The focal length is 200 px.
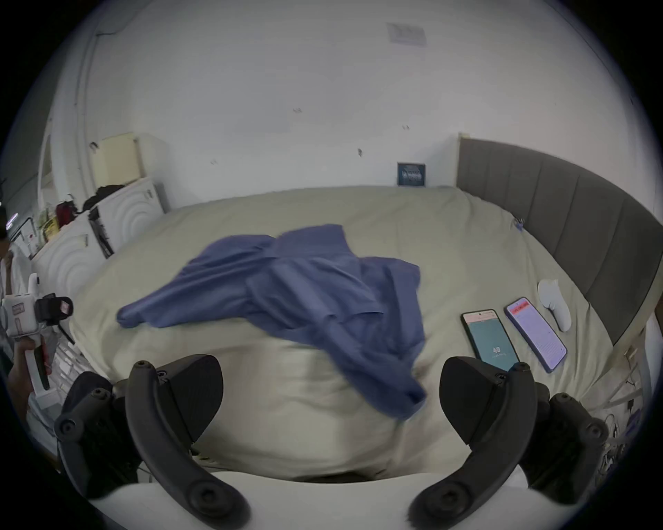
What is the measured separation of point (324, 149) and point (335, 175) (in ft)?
0.56

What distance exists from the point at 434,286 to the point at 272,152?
45.59 inches

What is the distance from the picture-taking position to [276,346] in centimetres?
27.7

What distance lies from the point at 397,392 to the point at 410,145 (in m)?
1.20

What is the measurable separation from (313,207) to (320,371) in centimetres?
62.9

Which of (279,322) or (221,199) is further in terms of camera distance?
(221,199)

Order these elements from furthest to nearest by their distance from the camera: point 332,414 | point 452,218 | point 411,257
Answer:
point 452,218 > point 411,257 > point 332,414

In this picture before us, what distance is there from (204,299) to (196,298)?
2.2 cm

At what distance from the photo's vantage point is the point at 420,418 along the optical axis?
171mm

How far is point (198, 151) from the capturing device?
1.03m

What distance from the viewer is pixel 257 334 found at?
0.970 feet

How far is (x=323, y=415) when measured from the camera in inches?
7.56

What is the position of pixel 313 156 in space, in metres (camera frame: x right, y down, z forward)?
(-0.106, -0.648, 1.044)

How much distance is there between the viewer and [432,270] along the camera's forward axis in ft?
1.25

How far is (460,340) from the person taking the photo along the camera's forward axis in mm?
248

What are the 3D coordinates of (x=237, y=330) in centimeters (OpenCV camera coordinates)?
(-16.3, 11.1, 30.2)

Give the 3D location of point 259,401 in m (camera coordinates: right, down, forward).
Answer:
(-0.095, 0.179, 0.207)

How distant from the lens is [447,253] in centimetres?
41.6

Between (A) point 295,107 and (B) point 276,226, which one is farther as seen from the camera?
(A) point 295,107

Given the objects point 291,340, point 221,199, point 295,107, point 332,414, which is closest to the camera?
point 332,414

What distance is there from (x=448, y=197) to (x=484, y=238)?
36.3 centimetres

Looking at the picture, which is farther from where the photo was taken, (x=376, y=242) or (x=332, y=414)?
(x=376, y=242)

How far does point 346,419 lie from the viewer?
18.6 cm
